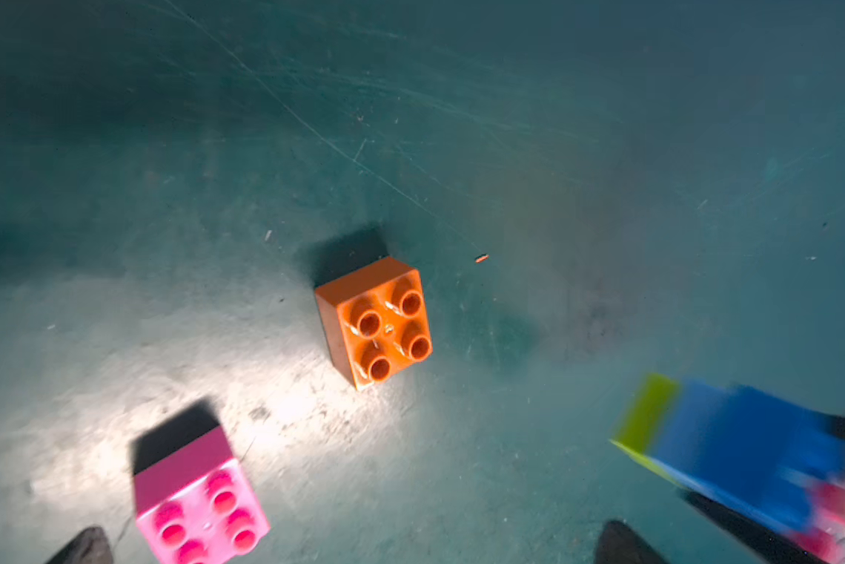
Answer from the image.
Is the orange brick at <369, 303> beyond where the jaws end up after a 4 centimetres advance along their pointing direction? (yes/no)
Yes.
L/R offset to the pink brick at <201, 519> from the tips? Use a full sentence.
The arm's lateral step to align the jaws with the pink brick at <201, 519> is 4.6 centimetres left.
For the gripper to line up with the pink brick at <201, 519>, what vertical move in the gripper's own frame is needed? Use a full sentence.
Relative to where the jaws point in the wrist view, the pink brick at <201, 519> is 5.1 centimetres down.
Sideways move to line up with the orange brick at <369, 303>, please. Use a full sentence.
The lateral shift required before the jaws line up with the orange brick at <369, 303> is 0.5 centimetres right.
